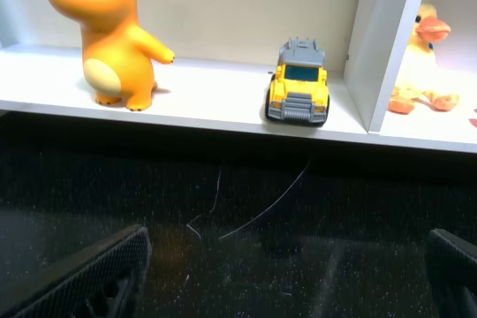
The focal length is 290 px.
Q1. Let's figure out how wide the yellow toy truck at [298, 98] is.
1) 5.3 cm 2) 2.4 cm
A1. 1)

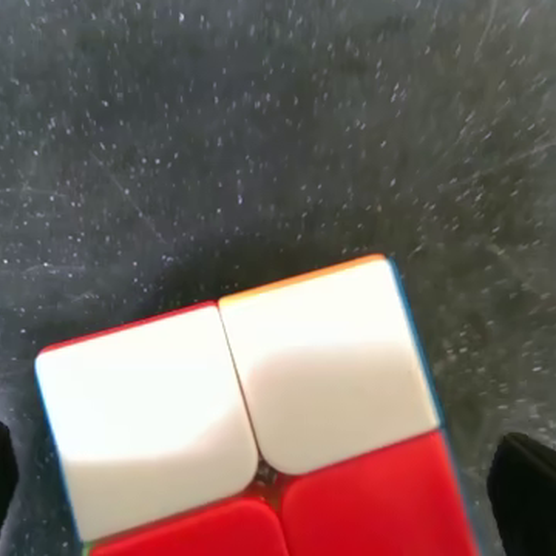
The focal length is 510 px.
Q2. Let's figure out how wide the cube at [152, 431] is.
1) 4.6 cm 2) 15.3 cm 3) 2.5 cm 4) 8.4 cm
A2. 3)

